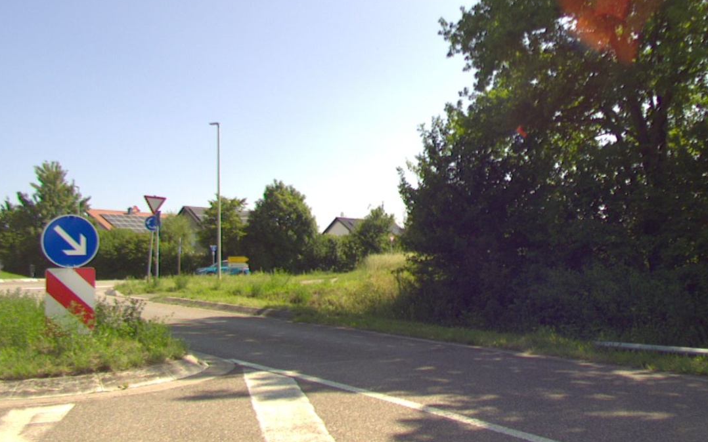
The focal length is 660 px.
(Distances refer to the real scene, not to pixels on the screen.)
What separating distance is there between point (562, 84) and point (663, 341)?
5881mm

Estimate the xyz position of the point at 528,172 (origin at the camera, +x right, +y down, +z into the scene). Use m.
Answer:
(4.78, -1.28, 17.48)

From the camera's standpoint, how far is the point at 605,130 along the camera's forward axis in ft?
54.7

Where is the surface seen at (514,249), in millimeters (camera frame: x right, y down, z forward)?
(4274, 745, 16982)

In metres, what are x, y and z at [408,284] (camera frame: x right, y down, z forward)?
(1.69, 1.85, 19.68)

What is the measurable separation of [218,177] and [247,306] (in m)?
19.9

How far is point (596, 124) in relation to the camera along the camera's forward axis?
18.1 meters

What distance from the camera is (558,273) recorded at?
1388 cm

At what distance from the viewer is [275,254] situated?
6375cm

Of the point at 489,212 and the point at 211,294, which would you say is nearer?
the point at 489,212

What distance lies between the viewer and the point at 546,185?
54.9ft

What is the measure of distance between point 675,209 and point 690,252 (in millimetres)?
996

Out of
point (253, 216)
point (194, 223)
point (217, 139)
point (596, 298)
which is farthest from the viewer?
point (194, 223)

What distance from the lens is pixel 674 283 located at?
38.7ft

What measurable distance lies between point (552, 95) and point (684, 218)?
14.2 feet

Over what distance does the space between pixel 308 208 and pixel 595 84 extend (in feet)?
165

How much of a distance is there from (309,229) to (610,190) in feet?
164

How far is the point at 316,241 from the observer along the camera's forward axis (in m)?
65.7

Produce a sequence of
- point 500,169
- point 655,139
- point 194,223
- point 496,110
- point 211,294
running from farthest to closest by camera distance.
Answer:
point 194,223 > point 211,294 > point 500,169 > point 496,110 > point 655,139

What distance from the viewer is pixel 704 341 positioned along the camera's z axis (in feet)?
35.3

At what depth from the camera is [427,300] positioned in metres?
18.3

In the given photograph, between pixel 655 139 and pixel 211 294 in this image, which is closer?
pixel 655 139
